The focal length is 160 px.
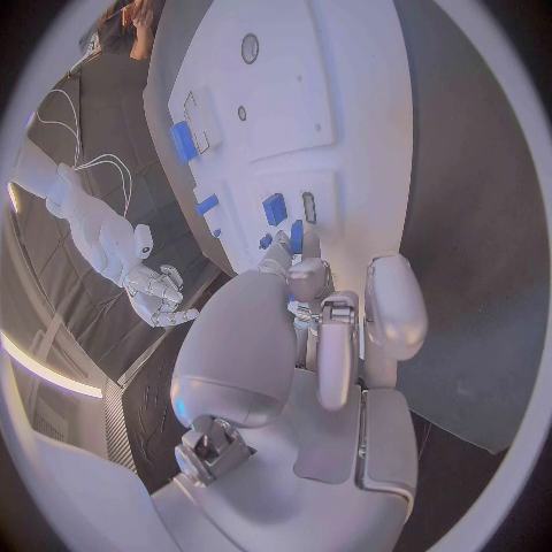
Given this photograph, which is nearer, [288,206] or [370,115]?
[370,115]

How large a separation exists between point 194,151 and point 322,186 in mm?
234

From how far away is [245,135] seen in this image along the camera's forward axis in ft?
0.428

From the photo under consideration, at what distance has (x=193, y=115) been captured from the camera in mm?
149

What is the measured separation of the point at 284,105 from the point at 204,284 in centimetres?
143.7

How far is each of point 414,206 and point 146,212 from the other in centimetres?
119.4

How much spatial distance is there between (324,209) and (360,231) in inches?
1.29

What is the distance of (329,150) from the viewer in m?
0.095

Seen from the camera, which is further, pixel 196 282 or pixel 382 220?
pixel 196 282

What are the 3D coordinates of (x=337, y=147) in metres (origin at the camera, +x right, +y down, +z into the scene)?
(0.041, -0.072, 0.090)

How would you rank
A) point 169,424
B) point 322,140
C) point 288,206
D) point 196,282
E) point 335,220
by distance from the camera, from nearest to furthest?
point 322,140
point 335,220
point 288,206
point 169,424
point 196,282

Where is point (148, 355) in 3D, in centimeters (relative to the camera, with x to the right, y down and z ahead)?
(-101.2, 49.0, 91.6)

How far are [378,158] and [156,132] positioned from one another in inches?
24.32

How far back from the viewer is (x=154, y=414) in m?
0.648

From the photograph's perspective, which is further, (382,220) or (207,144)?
(207,144)

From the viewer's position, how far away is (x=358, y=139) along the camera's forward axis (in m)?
0.078

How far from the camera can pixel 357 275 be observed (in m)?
0.143

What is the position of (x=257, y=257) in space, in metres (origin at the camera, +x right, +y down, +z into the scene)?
(-0.040, -0.030, 0.283)

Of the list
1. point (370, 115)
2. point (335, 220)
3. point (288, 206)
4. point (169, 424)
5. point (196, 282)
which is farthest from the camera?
point (196, 282)

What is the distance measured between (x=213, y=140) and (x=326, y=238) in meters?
0.168

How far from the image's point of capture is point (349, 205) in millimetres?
110

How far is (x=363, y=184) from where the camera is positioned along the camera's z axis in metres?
0.092

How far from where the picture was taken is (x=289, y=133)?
0.332ft
